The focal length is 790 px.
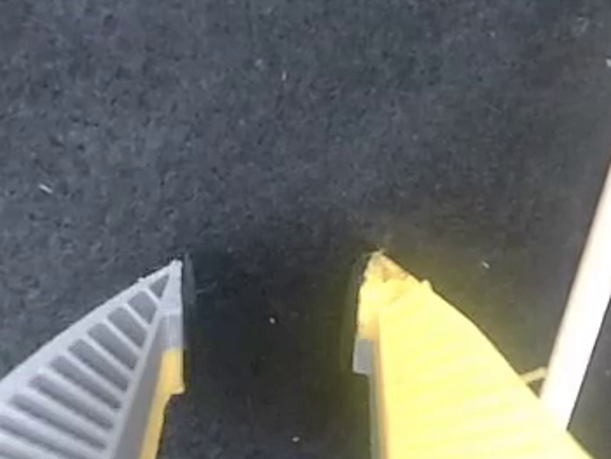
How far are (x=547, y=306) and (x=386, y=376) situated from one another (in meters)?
0.046

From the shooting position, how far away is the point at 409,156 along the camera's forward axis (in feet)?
0.404

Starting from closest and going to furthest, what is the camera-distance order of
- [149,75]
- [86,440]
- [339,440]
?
[86,440]
[149,75]
[339,440]

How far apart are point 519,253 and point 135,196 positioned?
0.204 feet

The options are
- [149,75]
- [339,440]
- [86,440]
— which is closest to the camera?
[86,440]

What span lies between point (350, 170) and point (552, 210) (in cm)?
3.3

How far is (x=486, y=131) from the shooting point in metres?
0.123

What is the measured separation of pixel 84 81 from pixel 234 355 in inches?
1.99

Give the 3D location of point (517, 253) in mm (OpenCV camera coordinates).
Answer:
(34, 4, 130)

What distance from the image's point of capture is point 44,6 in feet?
0.366

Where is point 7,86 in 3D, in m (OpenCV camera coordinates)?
(-0.044, -0.021, 0.115)

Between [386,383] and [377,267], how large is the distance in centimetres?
2.7

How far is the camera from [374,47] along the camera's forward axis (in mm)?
117

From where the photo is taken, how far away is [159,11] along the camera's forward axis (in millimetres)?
113

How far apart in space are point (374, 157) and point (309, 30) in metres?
0.022

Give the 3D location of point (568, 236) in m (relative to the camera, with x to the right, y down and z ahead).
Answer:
(0.042, 0.001, 0.130)

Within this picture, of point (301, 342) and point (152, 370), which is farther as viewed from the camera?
point (301, 342)

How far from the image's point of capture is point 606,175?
12.7cm

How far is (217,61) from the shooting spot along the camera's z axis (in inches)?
4.57

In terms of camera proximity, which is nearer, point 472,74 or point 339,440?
point 472,74

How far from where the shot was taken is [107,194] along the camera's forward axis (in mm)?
122

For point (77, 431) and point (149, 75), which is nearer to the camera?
point (77, 431)

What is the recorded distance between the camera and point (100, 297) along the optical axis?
127 millimetres
